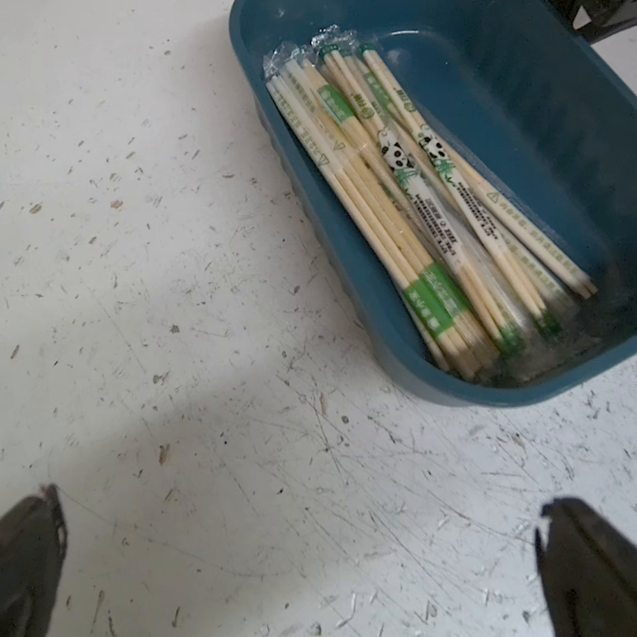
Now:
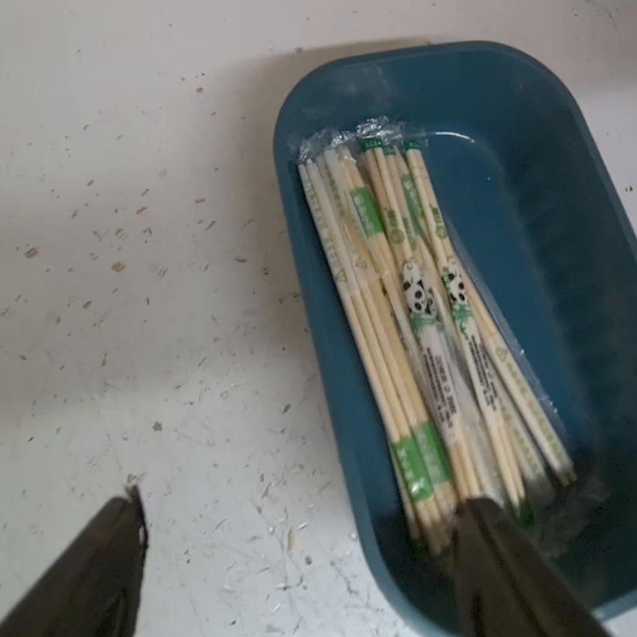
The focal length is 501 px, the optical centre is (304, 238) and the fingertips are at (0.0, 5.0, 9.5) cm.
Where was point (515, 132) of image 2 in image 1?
[455, 9]
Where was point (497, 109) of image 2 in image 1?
out of view
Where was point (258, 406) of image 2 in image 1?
[268, 293]
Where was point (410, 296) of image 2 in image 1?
[390, 157]
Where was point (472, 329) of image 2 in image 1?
[458, 178]
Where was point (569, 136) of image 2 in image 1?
out of view
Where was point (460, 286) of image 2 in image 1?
[438, 146]
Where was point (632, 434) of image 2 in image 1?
[634, 228]
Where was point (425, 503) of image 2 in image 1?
[447, 334]
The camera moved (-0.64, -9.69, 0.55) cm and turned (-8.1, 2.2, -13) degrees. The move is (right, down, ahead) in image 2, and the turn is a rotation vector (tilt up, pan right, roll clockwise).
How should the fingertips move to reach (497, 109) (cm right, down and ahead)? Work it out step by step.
Match in image 1: out of view, so can't triangulate
Depth ≈ 29.3 cm
Right of the camera ≈ 11.3 cm
Down from the camera ≈ -7.1 cm
Offset = (right, down, depth) - fingertips = (11.3, -7.1, 29.3) - (0.0, 5.0, 9.5) = (11.3, -12.1, 19.8) cm
Between the fingers? no
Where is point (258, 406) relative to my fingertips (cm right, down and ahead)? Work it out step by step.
Match in image 1: (268, 293)
Lens distortion: small
Corrected for the turn = (268, 293) rotated by (8.1, -2.2, 13) degrees = (245, 211)
Shift in y = 211 - 406 = -195 px
Pixels from centre = 211 - 238 = -27 px
Depth = (focal length · move down - pixels from centre · move ahead) / shift = (501 · (-9.69) - (-27) · 0.55) / (-195) = (-4854.69 - (-14.85)) / (-195) = -4839.84 / (-195) = 24.8 cm
Right of the camera ≈ -2.3 cm
Down from the camera ≈ 7.8 cm
Offset = (right, down, depth) - fingertips = (-2.3, 7.8, 24.8) - (0.0, 5.0, 9.5) = (-2.3, 2.8, 15.3) cm
Between the fingers? no
